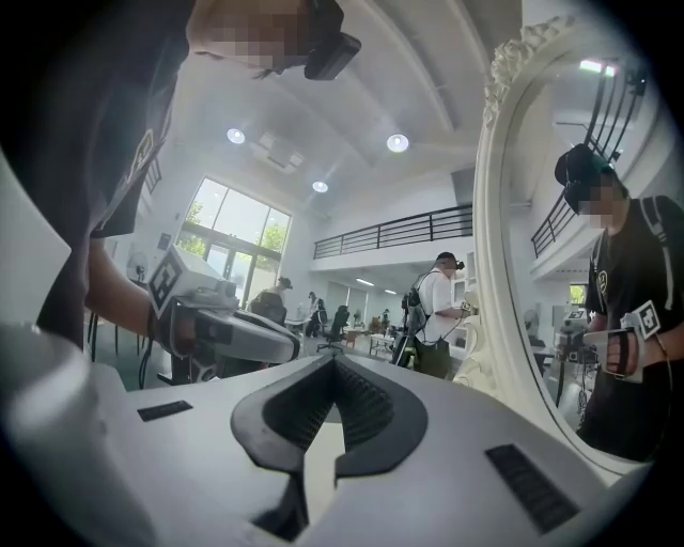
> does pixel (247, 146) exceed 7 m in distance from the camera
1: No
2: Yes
1
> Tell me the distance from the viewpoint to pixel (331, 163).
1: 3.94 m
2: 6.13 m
1
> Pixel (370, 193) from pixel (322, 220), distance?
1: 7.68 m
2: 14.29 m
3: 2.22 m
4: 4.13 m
3
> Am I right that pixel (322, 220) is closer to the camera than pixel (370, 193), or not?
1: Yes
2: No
2
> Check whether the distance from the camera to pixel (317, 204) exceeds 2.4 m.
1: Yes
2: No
1
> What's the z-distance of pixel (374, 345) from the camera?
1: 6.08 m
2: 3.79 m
2
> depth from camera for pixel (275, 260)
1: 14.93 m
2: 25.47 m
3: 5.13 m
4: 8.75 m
3
